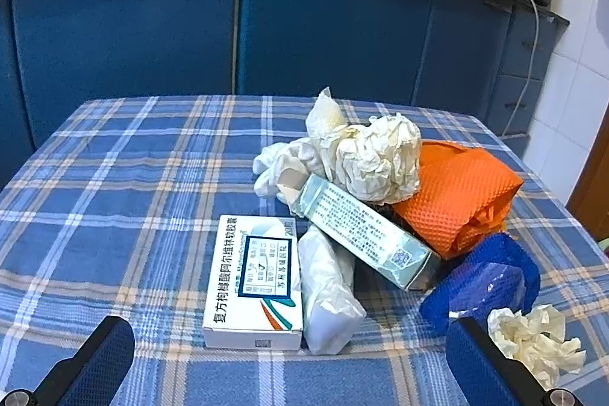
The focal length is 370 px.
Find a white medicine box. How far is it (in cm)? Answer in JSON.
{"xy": [255, 285], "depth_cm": 19.4}
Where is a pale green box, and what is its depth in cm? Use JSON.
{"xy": [365, 231], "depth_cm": 19.4}
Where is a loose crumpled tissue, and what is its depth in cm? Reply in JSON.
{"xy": [537, 337], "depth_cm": 14.9}
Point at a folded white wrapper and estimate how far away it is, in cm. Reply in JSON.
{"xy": [329, 297], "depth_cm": 17.3}
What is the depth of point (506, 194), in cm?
21.3
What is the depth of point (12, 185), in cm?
27.8
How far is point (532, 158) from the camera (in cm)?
130.6
